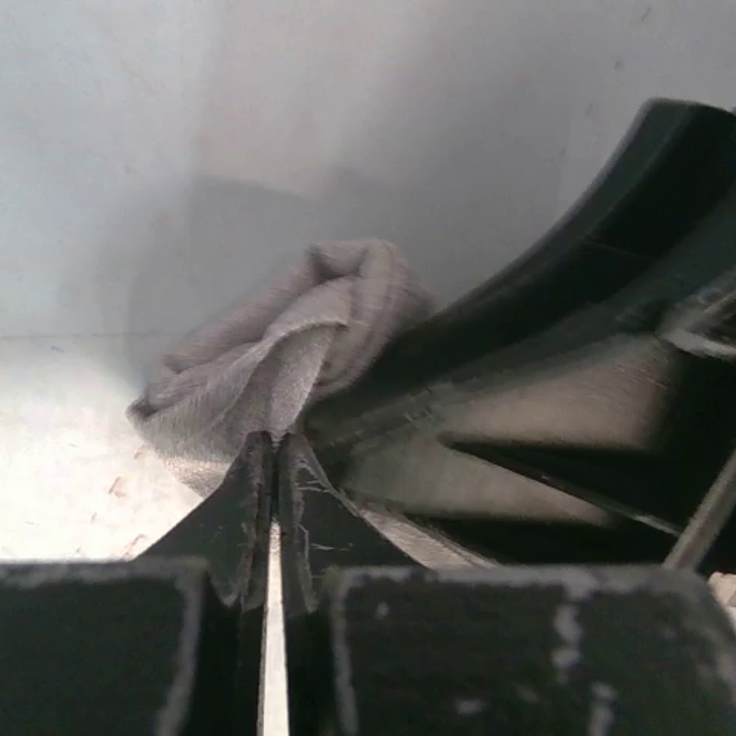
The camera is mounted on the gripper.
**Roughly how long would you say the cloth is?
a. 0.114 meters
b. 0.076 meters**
b

